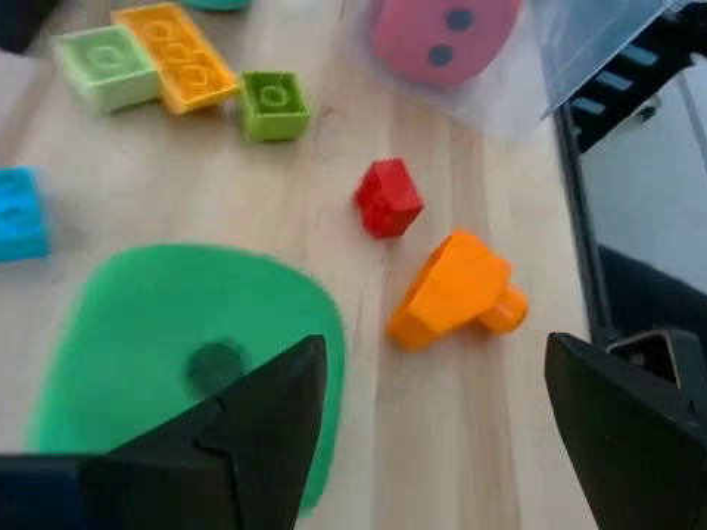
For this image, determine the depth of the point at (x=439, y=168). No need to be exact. 31 cm
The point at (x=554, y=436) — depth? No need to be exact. 25 cm
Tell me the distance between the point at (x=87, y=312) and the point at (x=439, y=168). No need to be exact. 23 cm
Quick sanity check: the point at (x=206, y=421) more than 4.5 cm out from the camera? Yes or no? yes
